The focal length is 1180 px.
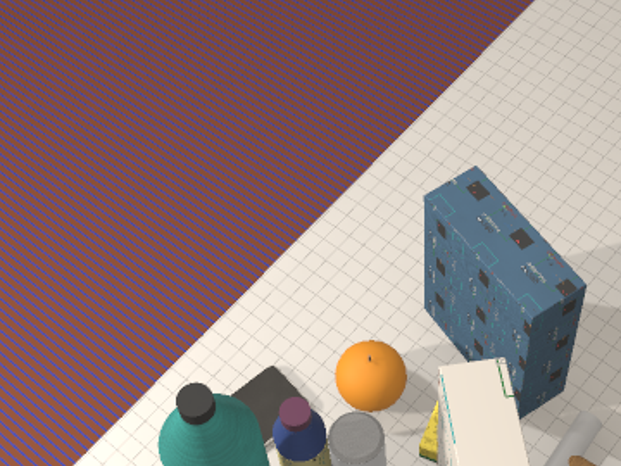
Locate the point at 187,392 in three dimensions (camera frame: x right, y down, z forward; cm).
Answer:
(-9.8, 12.7, 94.5)

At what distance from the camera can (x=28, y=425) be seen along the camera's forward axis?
2059mm

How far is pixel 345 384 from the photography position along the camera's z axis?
122.2cm

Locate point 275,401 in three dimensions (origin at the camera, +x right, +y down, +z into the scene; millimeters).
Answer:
(-38, 181, 1270)

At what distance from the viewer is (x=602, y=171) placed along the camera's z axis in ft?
4.634

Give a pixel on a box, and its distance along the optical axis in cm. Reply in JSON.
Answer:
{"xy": [499, 287], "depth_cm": 109.3}

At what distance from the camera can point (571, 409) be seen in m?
1.245

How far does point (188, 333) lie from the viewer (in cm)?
213.4

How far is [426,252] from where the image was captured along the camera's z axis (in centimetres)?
122.4

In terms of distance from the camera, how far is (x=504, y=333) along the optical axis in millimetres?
1142

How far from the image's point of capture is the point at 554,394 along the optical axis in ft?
4.092
